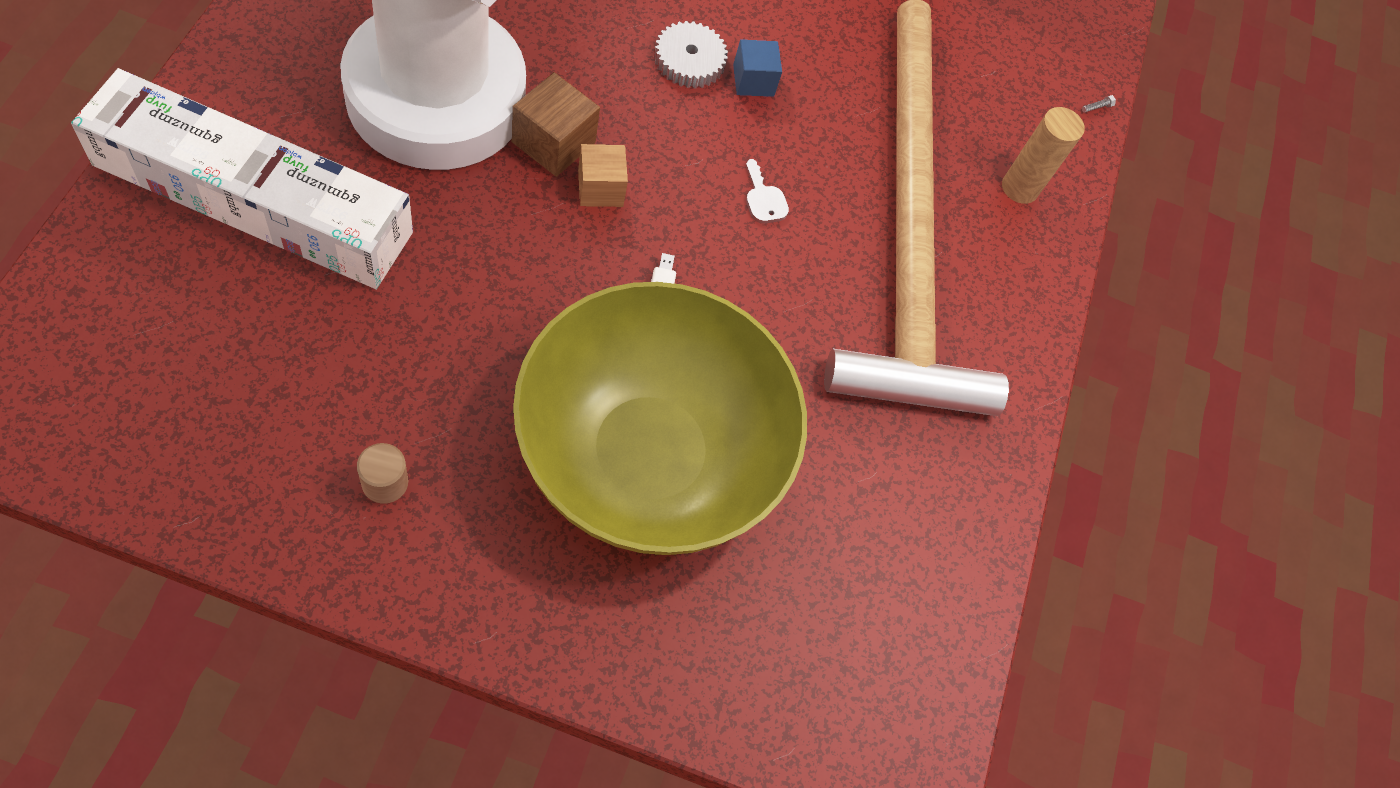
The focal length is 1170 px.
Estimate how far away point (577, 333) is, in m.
0.68
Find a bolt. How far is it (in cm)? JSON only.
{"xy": [1099, 104], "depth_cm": 86.4}
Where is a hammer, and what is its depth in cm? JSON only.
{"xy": [915, 259], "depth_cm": 75.4}
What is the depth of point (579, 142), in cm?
75.9
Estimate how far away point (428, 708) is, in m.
1.38
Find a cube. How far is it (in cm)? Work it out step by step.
Position in the image: (757, 68)
Endpoints: (756, 95), (758, 40)
Size in pixels = √((758 - 756)² + (95 - 40)²) = 55 px
True size ≈ 3.7 cm
Depth = focal length · true size / size in pixels = 1170 · 3.7 / 55 = 78.7 cm
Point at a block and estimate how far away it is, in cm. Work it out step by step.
Position in the image: (554, 123)
Endpoints: (530, 155), (579, 91)
Size in pixels = √((579 - 530)² + (155 - 91)²) = 81 px
True size ≈ 5.2 cm
Depth = focal length · true size / size in pixels = 1170 · 5.2 / 81 = 75.1 cm
